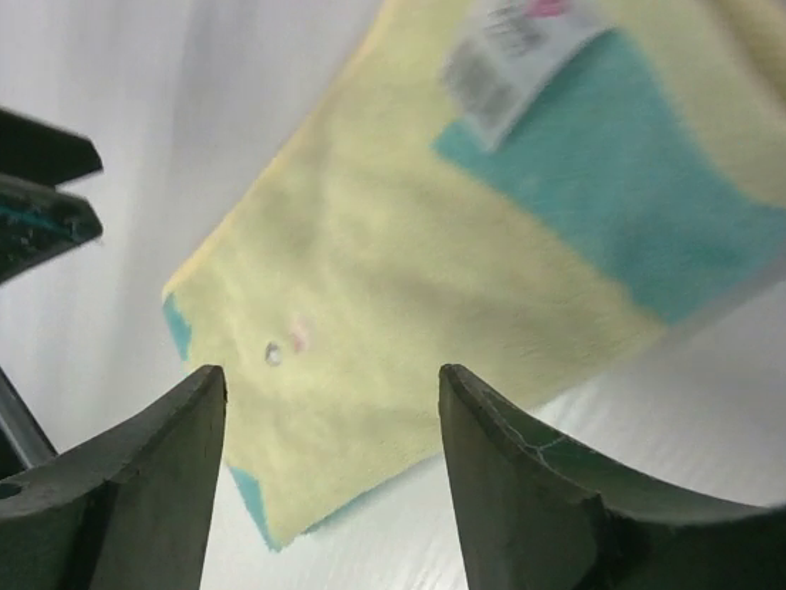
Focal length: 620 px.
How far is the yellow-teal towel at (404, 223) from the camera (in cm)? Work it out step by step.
Physical size ≈ 24.4 cm
Edge pixels: (181, 349), (783, 12)
Size in the image = √((783 - 181)² + (349 - 12)²) = 690 px
Distance from the camera = focal length × physical size / size in the image = 620 × 24.4 / 690 = 21.9 cm
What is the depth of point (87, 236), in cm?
19.7
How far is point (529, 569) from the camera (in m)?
0.080
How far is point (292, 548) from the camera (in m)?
0.271
